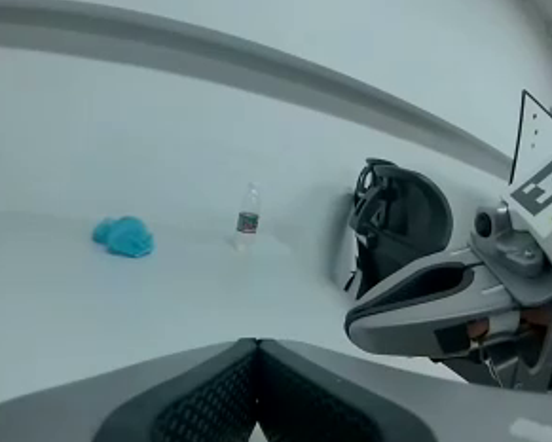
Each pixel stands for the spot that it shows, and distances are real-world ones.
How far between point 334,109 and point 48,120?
1.155m

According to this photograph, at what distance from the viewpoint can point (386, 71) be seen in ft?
3.813

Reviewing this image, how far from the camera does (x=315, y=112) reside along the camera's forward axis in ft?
3.925

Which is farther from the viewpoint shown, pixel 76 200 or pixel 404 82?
pixel 404 82

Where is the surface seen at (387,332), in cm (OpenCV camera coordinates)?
(7.0, 6.9, 16.7)

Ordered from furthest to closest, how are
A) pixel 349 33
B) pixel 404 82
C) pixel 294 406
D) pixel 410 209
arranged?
pixel 404 82 > pixel 349 33 > pixel 410 209 > pixel 294 406

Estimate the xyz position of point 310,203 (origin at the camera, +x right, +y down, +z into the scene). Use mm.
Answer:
(155, -77, 1286)

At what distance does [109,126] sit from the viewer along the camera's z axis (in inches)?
34.56

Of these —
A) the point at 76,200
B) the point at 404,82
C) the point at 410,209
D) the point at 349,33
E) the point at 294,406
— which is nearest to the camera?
the point at 294,406

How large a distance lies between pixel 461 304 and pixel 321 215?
3.864 ft

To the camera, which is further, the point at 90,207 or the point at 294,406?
the point at 90,207

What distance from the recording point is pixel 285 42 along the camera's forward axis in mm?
946

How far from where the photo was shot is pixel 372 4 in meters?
1.063

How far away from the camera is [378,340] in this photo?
6.74 inches

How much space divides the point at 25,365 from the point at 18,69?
1.013 meters

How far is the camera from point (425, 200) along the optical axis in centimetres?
54.3

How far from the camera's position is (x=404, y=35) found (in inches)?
46.08

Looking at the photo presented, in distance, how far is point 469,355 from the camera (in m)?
0.157

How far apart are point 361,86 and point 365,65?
96 mm

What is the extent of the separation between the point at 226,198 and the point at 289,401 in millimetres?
1060

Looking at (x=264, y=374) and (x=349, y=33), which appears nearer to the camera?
(x=264, y=374)

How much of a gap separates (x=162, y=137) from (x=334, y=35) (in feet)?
2.607

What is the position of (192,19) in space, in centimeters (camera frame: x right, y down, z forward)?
(-26.8, -66.5, 79.7)
